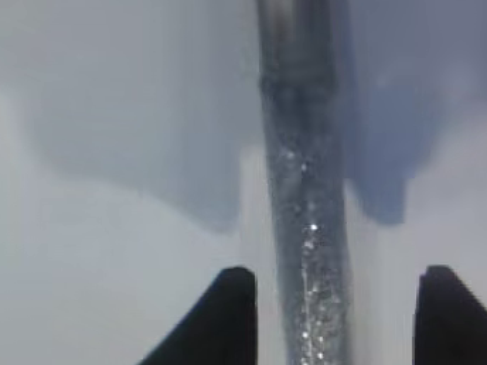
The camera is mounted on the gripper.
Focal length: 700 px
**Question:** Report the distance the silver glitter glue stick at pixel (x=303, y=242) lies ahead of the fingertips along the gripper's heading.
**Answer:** Around 2.0 centimeters

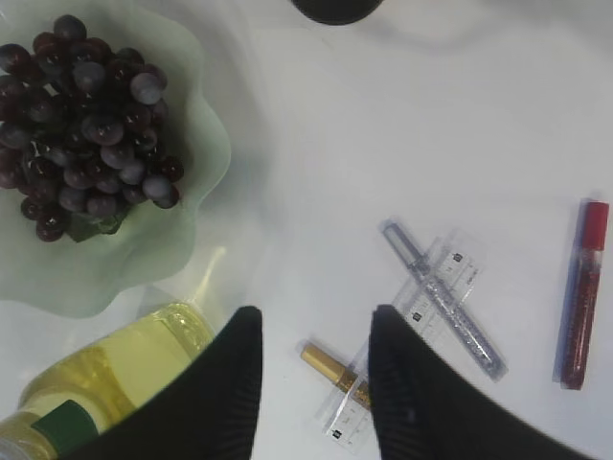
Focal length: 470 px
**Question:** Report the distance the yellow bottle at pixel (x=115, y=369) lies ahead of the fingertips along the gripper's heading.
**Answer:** Around 9.1 centimeters

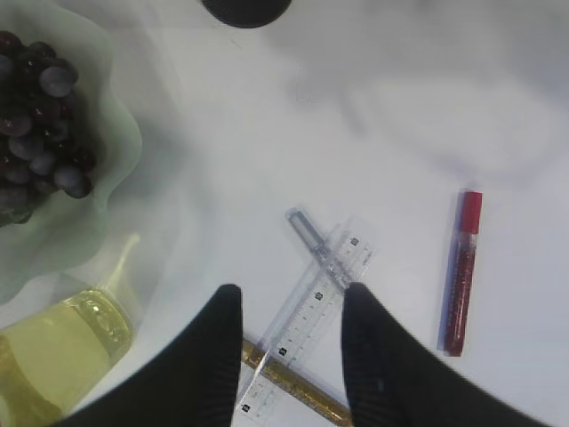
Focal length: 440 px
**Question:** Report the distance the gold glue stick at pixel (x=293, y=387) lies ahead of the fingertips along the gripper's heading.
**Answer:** Around 16.1 centimeters

